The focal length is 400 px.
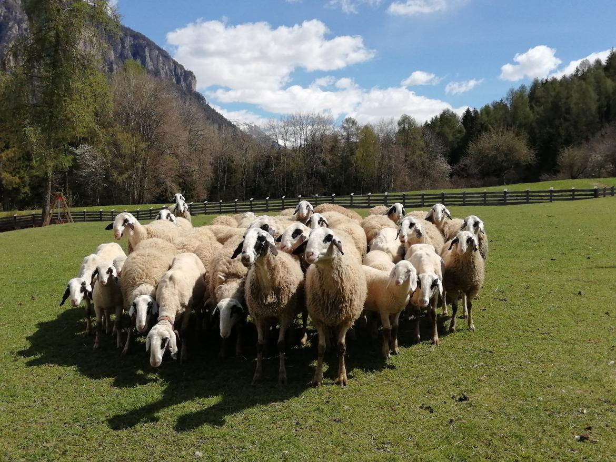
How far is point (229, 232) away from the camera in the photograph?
30.3ft

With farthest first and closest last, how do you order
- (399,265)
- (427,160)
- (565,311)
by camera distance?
(427,160) → (565,311) → (399,265)

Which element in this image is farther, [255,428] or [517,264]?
[517,264]

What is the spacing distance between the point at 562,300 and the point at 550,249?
223 inches

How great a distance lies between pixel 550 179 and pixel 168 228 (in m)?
57.2

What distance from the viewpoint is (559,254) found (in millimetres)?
12672

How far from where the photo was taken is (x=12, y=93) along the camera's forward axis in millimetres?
23688

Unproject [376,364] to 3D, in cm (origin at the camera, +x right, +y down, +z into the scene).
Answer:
(107, 208, 616)

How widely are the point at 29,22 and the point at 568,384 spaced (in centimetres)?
3194

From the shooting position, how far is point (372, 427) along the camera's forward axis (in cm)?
456

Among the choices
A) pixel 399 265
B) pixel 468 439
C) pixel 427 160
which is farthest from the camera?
pixel 427 160

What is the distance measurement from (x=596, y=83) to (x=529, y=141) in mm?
13774

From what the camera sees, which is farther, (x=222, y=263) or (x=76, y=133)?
(x=76, y=133)

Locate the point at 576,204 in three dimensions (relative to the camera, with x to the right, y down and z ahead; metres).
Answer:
(16.79, -1.66, 24.83)

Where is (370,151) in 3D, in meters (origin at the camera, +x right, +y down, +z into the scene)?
(8.72, -11.15, 55.47)

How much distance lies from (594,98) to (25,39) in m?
68.4

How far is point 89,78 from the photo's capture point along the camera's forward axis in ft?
81.5

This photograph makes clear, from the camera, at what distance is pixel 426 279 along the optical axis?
644 cm

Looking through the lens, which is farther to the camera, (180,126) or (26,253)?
(180,126)

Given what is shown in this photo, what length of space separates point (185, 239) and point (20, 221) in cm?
2880

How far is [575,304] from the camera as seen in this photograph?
324 inches

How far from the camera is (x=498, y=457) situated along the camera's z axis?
4008mm

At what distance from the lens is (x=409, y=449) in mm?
4168
